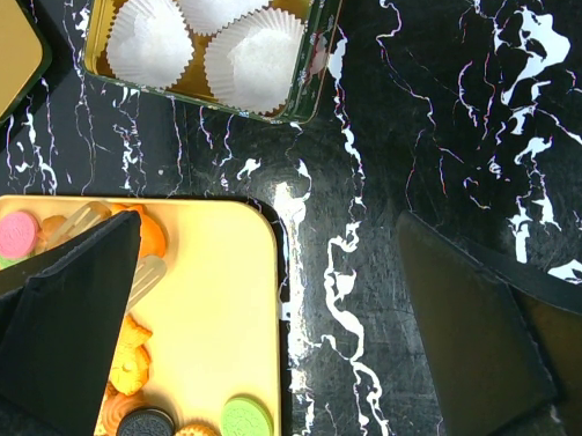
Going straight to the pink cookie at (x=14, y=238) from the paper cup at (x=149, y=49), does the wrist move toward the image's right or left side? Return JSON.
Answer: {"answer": "left"}
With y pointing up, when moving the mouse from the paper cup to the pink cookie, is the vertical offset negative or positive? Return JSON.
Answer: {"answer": "negative"}
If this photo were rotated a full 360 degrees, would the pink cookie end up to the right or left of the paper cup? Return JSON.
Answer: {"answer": "left"}
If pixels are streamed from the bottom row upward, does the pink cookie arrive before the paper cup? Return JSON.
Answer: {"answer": "yes"}
